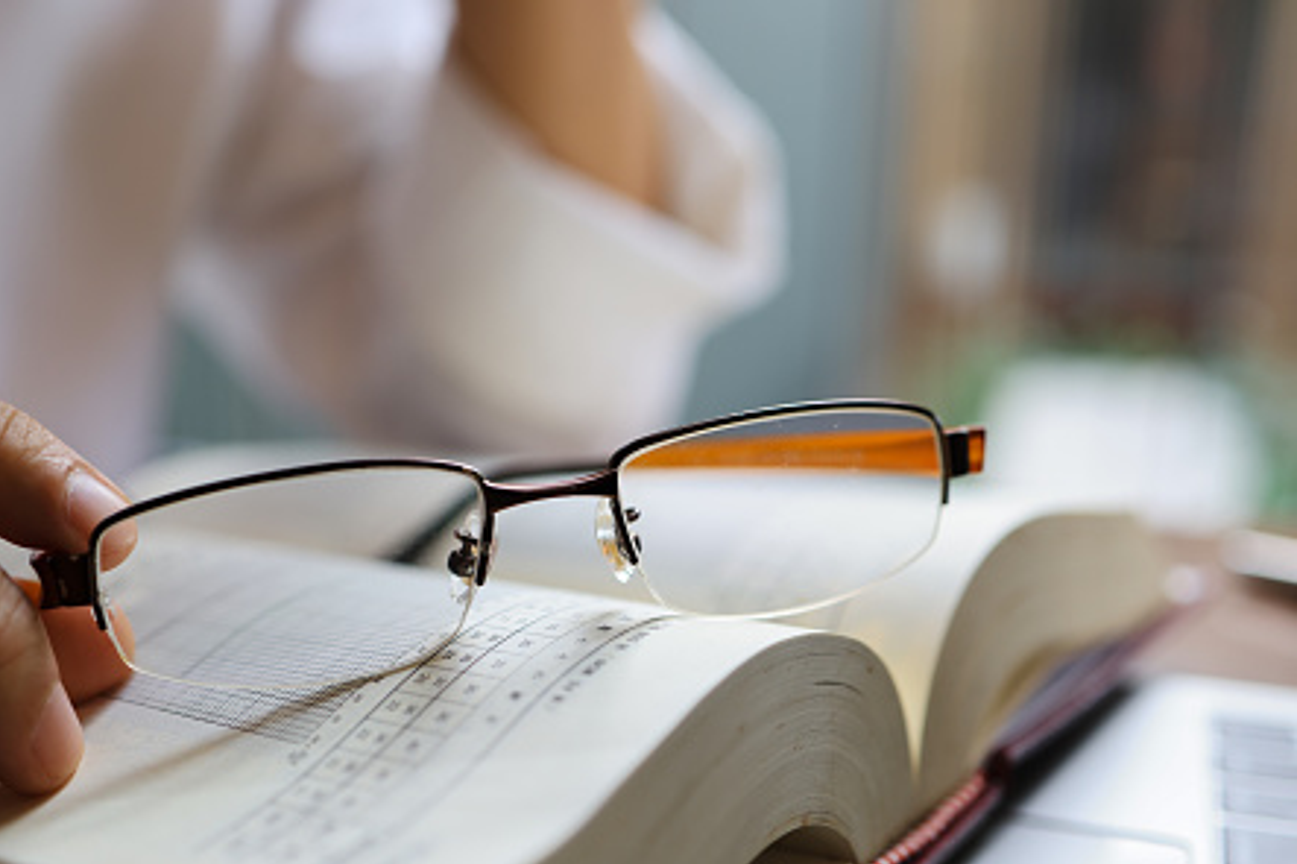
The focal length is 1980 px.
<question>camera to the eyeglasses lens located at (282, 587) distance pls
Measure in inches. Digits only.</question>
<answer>11.1</answer>
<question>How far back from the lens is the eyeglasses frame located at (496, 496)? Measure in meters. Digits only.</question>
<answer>0.266</answer>
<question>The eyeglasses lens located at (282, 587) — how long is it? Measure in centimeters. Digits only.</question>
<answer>5.3</answer>
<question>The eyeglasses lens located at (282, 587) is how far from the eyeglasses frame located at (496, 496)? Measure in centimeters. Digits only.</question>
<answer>3.7</answer>
